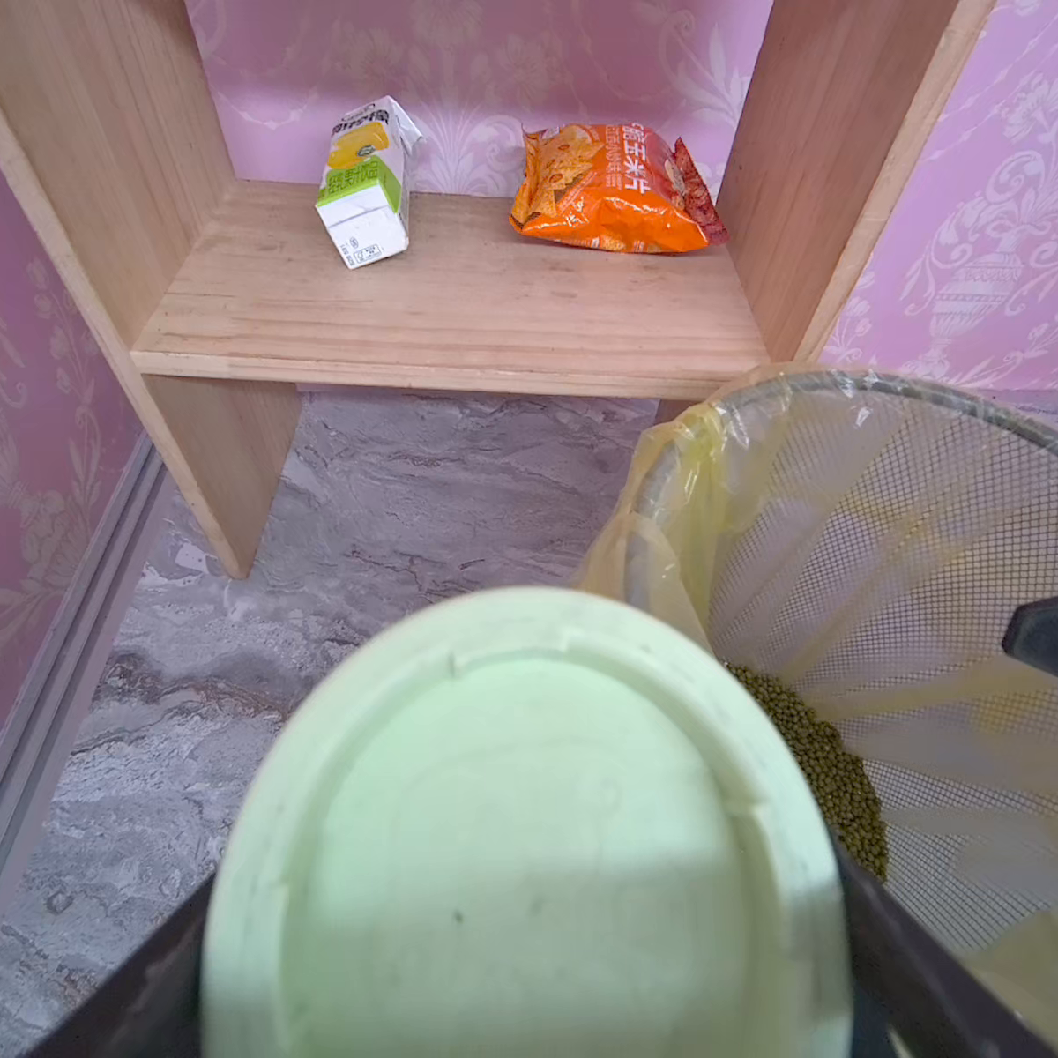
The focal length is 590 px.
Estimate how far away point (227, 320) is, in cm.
35.0
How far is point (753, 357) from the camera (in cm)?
36.2
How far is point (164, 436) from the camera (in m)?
0.375
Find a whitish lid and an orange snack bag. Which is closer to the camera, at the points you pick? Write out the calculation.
Whitish lid: at (527, 865), depth ~ 7.9 cm
Orange snack bag: at (609, 192), depth ~ 38.8 cm
Depths: 7.9 < 38.8
Closer to the camera: whitish lid
